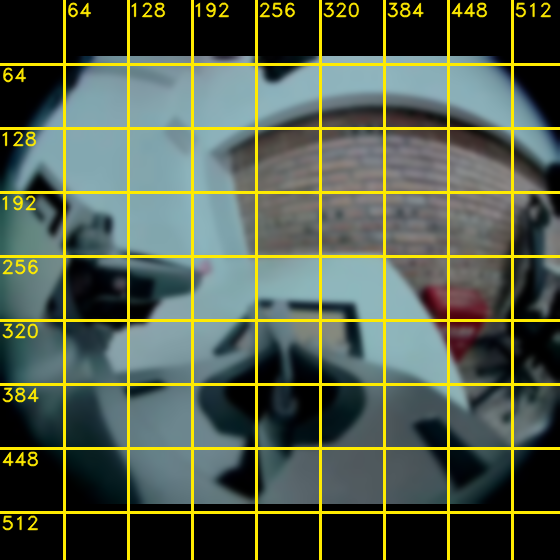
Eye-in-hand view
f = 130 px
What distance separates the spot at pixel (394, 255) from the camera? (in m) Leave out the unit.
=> 0.537
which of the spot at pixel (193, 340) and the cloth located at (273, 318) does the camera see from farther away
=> spot at pixel (193, 340)
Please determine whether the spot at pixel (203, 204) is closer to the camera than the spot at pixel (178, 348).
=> No.
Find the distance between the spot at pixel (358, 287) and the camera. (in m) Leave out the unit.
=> 0.229
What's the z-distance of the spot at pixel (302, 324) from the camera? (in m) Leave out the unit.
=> 0.161
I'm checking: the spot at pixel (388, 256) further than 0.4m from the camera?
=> Yes.
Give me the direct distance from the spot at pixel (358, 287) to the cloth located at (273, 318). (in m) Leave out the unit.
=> 0.185
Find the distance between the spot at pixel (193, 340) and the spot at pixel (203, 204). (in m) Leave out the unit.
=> 0.740
